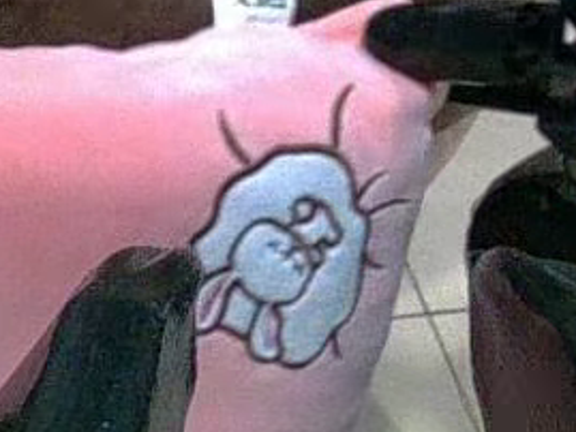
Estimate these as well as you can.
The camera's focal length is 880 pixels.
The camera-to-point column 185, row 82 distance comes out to 11 in.
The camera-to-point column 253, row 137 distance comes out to 11 in.
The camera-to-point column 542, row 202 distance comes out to 15 in.
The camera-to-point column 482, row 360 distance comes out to 4 in.
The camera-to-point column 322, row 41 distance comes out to 12 in.
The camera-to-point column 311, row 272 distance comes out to 12 in.
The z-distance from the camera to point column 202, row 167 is 11 in.
